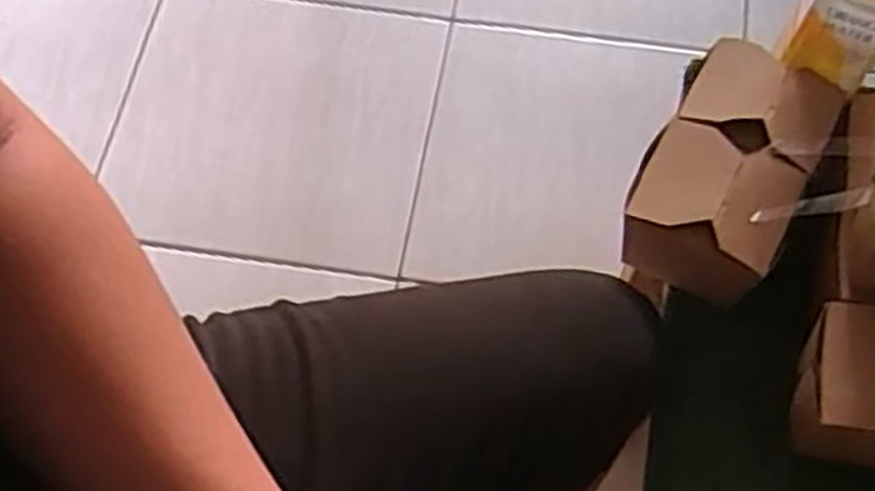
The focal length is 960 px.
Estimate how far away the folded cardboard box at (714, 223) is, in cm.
64.3
